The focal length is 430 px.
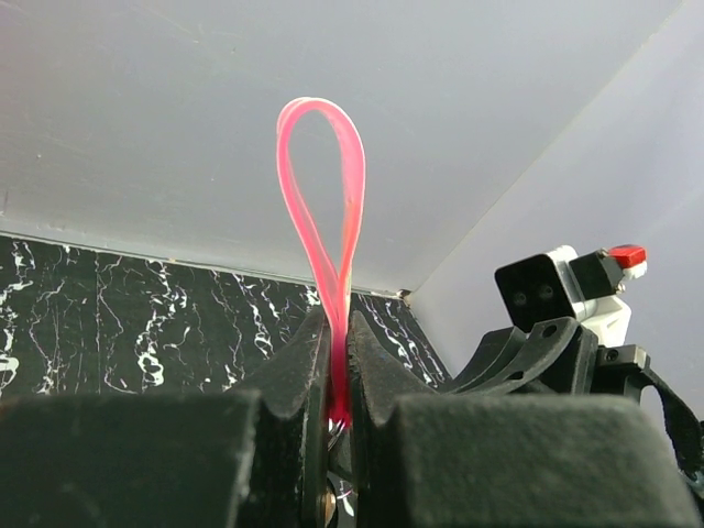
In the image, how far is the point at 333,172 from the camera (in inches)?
26.02

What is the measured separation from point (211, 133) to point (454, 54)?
0.353 meters

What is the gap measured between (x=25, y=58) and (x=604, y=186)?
793mm

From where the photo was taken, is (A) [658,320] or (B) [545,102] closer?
(A) [658,320]

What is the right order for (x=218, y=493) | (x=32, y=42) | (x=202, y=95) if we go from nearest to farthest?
(x=218, y=493) < (x=32, y=42) < (x=202, y=95)

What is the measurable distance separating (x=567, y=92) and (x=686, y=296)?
1.228 feet

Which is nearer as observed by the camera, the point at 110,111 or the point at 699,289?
the point at 110,111

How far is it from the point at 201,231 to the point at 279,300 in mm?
158

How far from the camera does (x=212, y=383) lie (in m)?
0.493

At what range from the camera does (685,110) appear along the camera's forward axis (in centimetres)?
62.9

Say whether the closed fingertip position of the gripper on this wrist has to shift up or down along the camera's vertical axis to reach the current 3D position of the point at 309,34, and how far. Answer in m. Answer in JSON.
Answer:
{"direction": "up", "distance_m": 0.296}

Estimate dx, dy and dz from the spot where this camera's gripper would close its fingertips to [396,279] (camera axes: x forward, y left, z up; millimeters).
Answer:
(771, -114, -9)

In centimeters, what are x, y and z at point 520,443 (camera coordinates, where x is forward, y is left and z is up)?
(3.2, -1.3, -1.3)

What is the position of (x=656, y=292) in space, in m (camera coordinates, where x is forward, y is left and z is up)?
(0.619, -0.454, -0.037)

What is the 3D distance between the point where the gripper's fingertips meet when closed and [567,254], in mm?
147

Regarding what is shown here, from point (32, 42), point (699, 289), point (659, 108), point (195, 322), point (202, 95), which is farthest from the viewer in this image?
point (659, 108)

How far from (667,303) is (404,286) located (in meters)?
0.475

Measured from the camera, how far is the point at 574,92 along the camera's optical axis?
0.730 m

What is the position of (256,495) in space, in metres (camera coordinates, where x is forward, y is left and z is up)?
(0.036, 0.007, -0.019)

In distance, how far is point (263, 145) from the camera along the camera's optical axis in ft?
1.907

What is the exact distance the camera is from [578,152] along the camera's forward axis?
29.32 inches

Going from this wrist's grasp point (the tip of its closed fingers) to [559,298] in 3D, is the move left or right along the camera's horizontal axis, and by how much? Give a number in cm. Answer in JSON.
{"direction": "right", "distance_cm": 11.5}

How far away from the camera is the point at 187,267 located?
0.617 metres

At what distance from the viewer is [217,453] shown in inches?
1.22

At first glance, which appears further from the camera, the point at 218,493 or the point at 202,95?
the point at 202,95

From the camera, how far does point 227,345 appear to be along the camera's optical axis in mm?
549

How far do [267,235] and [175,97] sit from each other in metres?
0.253
